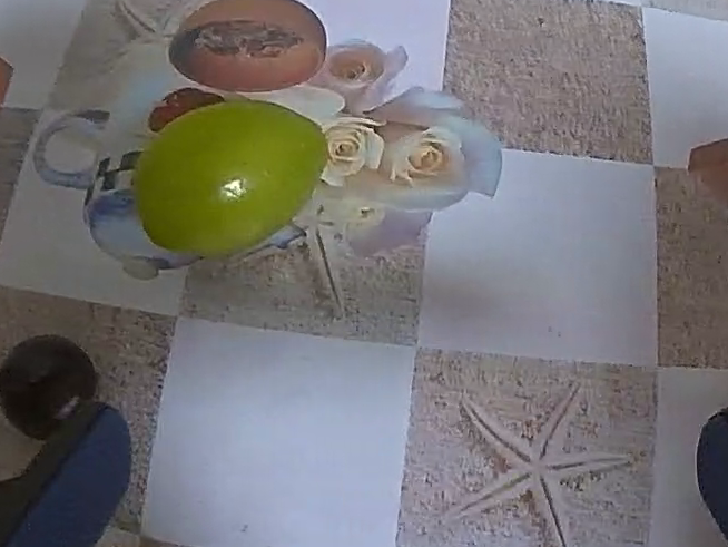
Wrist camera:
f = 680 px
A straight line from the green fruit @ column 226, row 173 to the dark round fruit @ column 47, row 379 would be 0.069m long.
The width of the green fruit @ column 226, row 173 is 0.050m.
